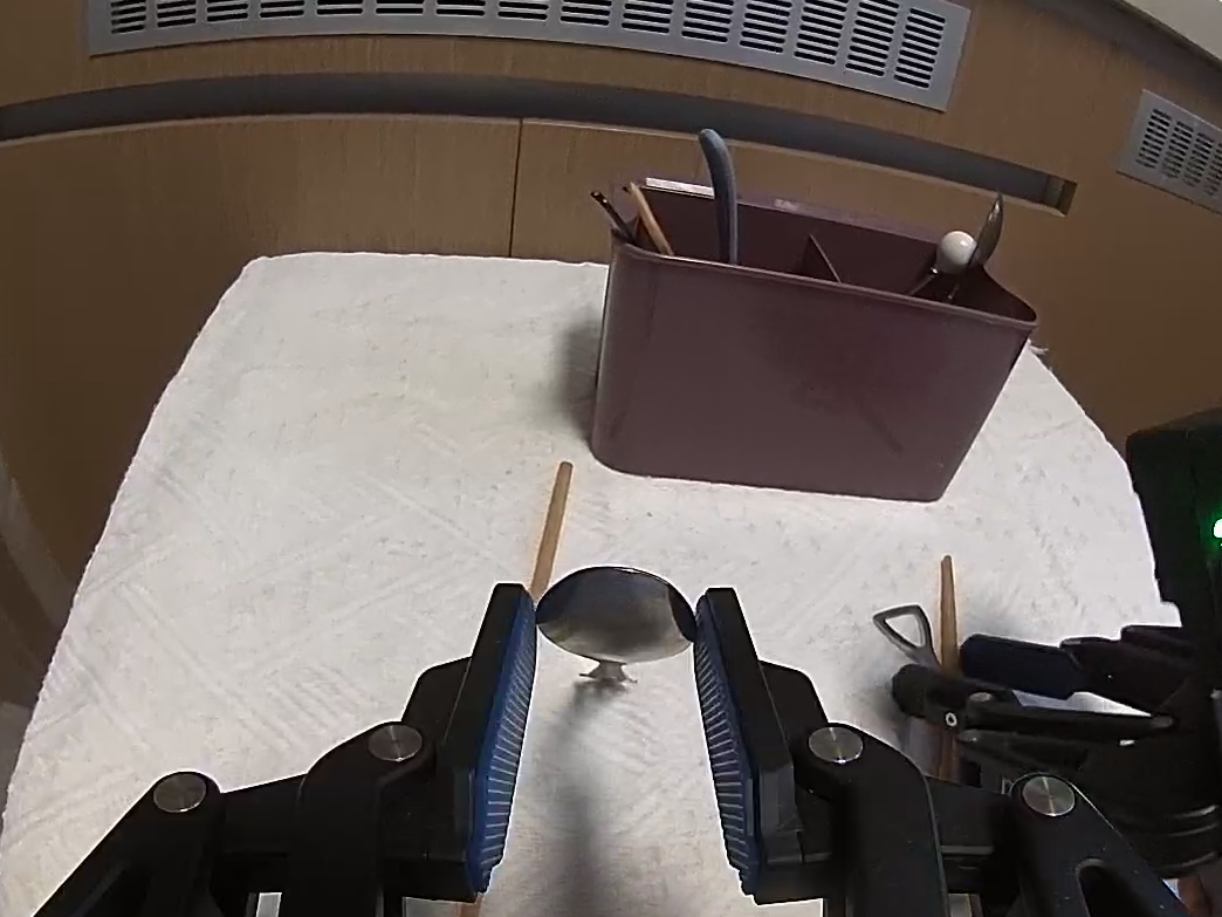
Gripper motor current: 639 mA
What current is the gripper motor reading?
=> The gripper motor current reads 639 mA.
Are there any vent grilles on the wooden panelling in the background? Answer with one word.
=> Yes
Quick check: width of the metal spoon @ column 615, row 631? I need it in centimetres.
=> 2.5 centimetres.
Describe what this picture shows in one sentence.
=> A robot gripper with blue-lined fingers is around a shiny, rounded metal utensil above a white cloth, with a purplish-brown container of utensils behind it and a second gripper off to the right.
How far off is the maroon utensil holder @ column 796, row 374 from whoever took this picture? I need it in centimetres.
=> 28.3 centimetres.
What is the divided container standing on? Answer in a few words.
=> On a white cloth
